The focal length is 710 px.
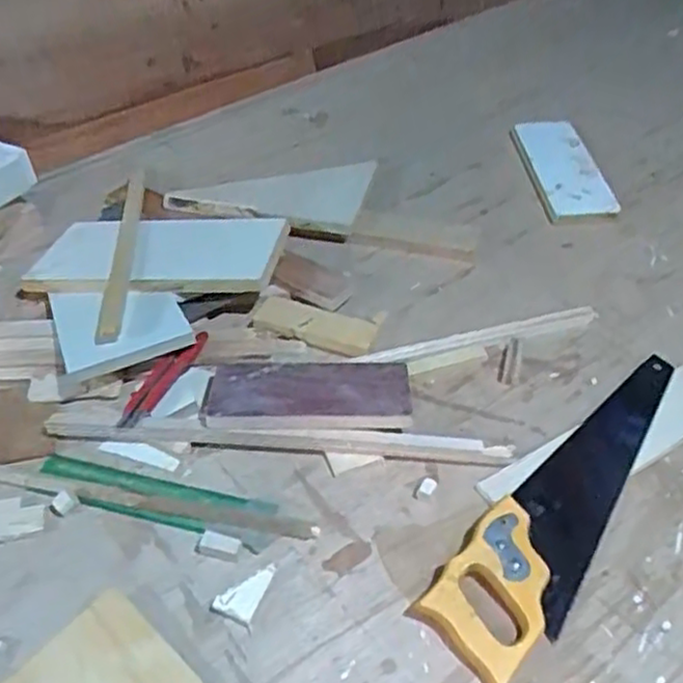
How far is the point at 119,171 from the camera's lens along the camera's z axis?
114.2 centimetres

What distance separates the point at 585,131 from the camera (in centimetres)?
123.8

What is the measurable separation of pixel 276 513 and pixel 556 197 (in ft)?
2.124

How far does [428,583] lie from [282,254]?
1.581ft

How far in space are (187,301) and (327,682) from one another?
48.5cm

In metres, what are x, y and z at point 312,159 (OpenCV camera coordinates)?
(-0.052, -0.335, 1.307)

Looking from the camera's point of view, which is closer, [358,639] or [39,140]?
[358,639]

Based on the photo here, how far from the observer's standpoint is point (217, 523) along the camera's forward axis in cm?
68.1

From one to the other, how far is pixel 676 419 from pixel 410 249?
1.350ft

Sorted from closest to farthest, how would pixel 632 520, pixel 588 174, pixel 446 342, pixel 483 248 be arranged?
pixel 632 520, pixel 446 342, pixel 483 248, pixel 588 174

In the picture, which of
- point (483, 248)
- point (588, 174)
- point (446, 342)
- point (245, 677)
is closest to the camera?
point (245, 677)

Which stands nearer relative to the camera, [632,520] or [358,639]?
[358,639]

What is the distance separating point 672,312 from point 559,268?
151 millimetres

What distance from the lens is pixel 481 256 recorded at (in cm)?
98.0

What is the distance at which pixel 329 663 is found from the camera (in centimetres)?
59.3

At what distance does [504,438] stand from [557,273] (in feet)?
0.991

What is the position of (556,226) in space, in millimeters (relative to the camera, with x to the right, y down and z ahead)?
(310, -165, 1023)

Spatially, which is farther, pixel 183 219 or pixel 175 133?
pixel 175 133

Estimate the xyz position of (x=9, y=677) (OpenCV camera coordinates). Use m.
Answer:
(-0.275, 0.279, 0.591)

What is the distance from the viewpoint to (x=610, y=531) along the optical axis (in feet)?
2.184

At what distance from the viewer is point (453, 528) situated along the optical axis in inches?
26.70

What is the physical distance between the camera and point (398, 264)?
38.30 inches

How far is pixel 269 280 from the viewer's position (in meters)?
0.904
